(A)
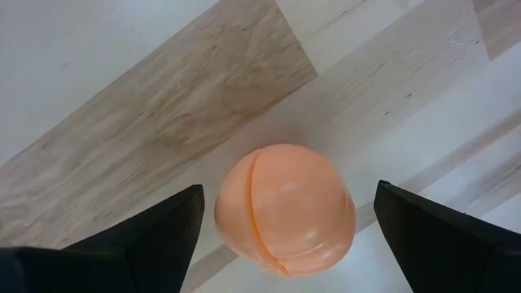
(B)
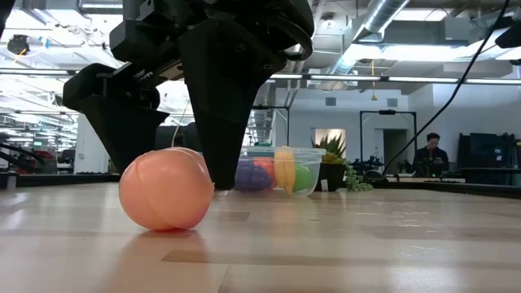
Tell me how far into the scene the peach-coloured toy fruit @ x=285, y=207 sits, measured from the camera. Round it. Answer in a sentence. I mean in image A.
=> The peach-coloured toy fruit @ x=285, y=207 is at a depth of 9 cm.
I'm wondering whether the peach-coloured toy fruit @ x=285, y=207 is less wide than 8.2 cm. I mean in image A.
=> Yes.
